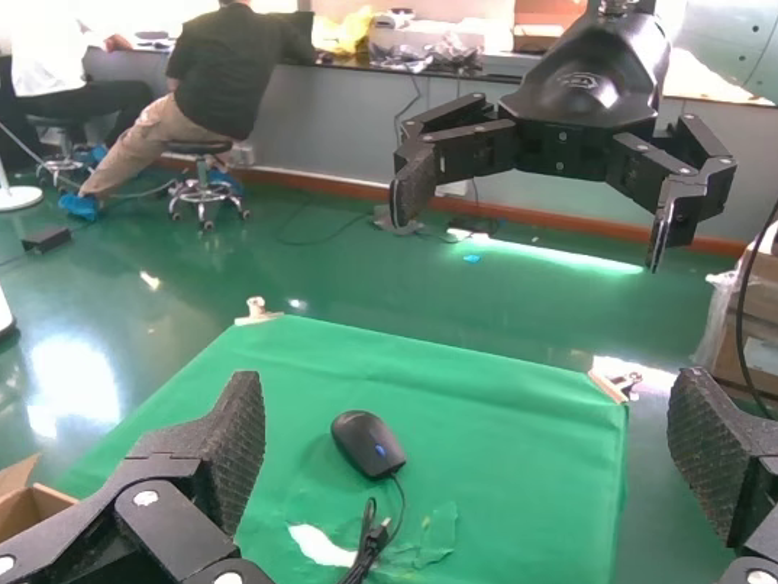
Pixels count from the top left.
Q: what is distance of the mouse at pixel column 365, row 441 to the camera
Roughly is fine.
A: 0.72 meters
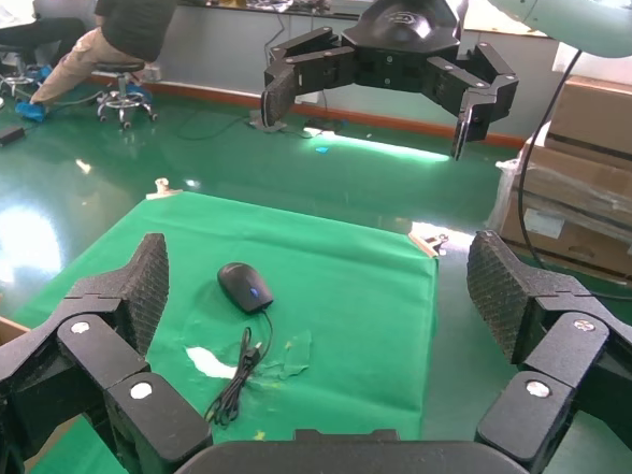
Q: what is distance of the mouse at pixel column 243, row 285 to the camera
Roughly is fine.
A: 0.72 meters
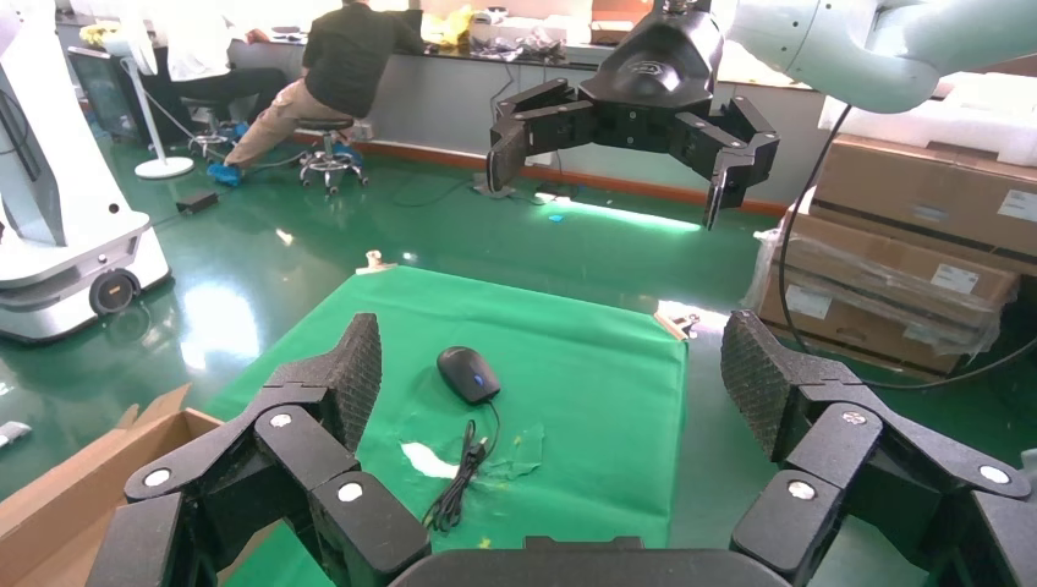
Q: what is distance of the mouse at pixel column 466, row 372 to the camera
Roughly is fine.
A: 0.72 meters
